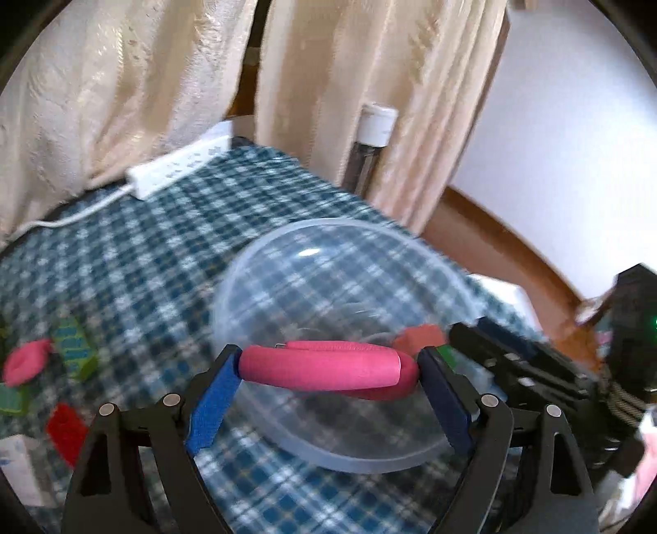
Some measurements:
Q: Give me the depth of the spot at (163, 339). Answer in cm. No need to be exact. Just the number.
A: 16
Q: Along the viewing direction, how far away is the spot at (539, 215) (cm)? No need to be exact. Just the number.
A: 172
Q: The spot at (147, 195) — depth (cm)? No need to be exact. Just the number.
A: 28
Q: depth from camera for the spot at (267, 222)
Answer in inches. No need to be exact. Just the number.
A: 11
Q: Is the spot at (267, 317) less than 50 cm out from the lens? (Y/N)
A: Y
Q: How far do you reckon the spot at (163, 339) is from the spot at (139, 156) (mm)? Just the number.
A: 270
